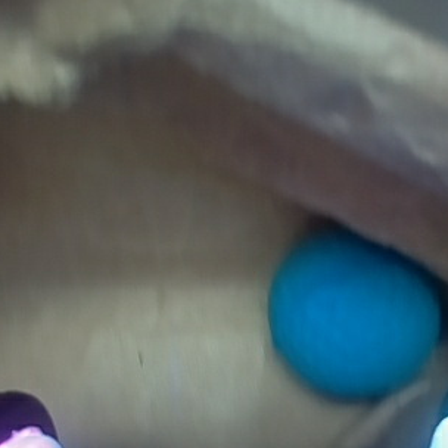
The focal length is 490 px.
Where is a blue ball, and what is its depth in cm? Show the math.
Pixel: (352, 307)
Opposite edges: (275, 280), (428, 356)
Apparent size = sqrt((428 - 275)^2 + (356 - 280)^2) = 171 px
Physical size: about 3.9 cm
Depth = focal length * physical size / apparent size = 490 * 3.9 / 171 = 11.2 cm
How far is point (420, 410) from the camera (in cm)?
12.7
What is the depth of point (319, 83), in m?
0.054
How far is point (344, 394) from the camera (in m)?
0.111
